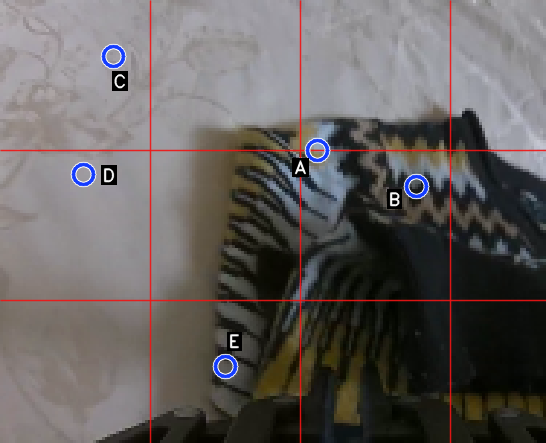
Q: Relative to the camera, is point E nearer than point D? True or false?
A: true
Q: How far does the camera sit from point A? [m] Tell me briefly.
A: The estimated depth of point A from the camera is 0.247 m.
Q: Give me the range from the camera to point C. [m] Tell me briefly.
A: In this image, the depth of point C is roughly 0.268 m.
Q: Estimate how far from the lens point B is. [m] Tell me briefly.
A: Along the camera's viewing axis, point B is 0.250 m out.
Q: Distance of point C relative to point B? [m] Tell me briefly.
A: Point B and point C are 0.208 m apart.
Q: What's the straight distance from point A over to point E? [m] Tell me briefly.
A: The straight-line distance between point A and point E is 0.130 m.
